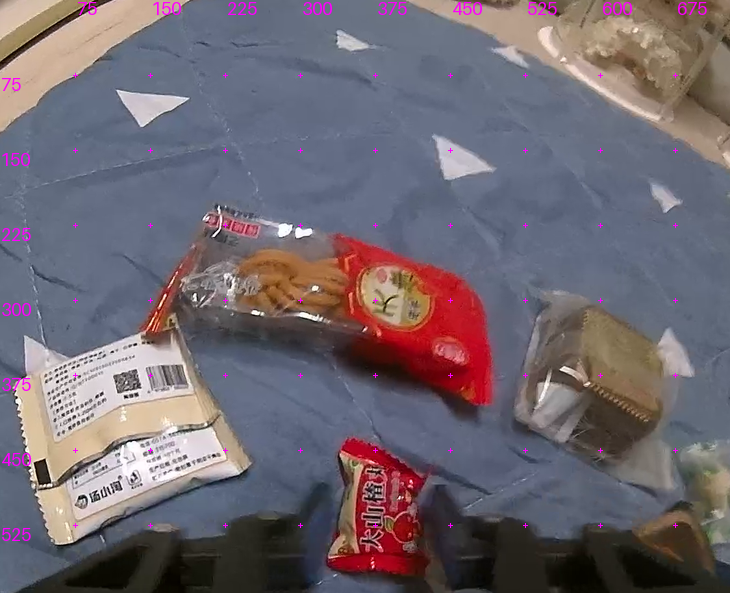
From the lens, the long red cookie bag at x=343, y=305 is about 17.3 cm away.
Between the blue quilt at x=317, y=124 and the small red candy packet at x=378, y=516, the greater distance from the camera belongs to the blue quilt.
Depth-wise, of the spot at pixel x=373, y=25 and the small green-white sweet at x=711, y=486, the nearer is the small green-white sweet at x=711, y=486.
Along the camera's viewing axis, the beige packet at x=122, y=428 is 13.9 cm out.
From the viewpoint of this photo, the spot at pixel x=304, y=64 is 29.2 cm away.
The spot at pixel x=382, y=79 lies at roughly 30.5 cm from the camera.
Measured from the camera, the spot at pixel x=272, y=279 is 17.7 cm away.
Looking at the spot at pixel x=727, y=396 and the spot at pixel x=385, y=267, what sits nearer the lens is the spot at pixel x=385, y=267.
